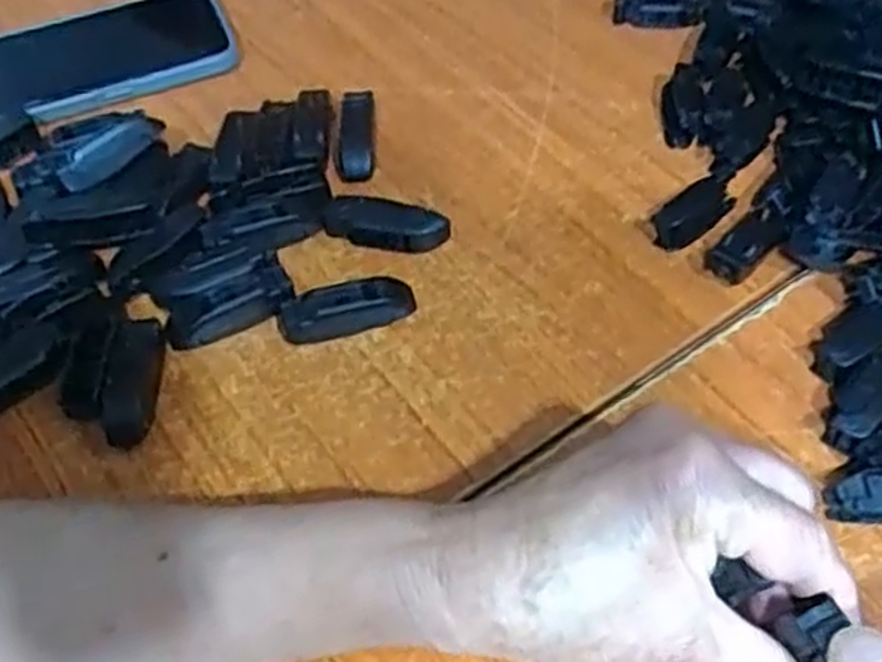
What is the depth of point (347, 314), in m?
0.388
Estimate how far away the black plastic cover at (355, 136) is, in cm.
46.9
